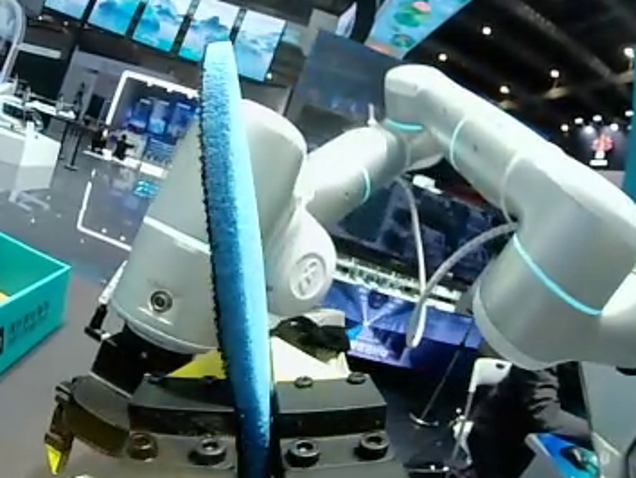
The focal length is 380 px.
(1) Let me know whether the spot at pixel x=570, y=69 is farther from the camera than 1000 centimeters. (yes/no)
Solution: no
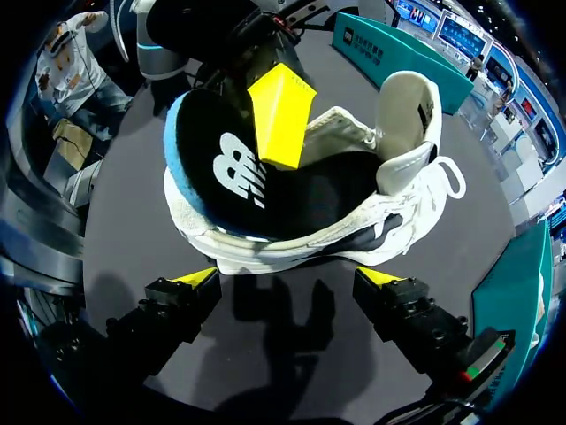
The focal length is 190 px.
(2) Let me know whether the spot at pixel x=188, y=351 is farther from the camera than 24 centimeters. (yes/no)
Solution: no
